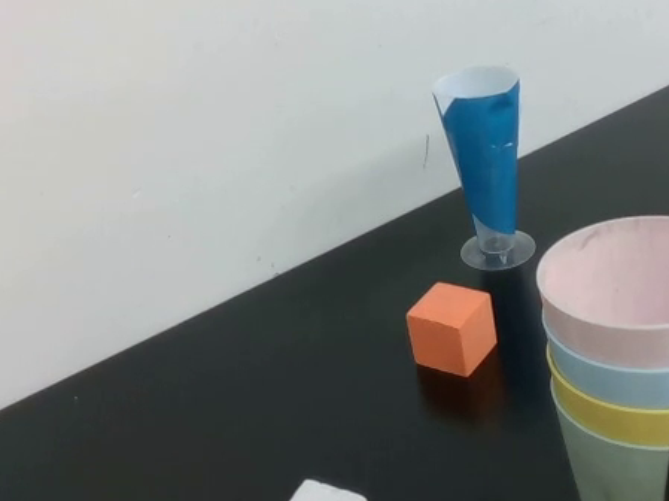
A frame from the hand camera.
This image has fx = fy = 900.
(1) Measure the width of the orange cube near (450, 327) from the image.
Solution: 5.4 cm.
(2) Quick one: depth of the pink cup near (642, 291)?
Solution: 36.1 cm.
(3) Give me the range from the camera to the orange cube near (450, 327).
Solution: 49.4 cm.
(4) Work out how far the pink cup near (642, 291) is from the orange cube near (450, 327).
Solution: 15.2 cm.
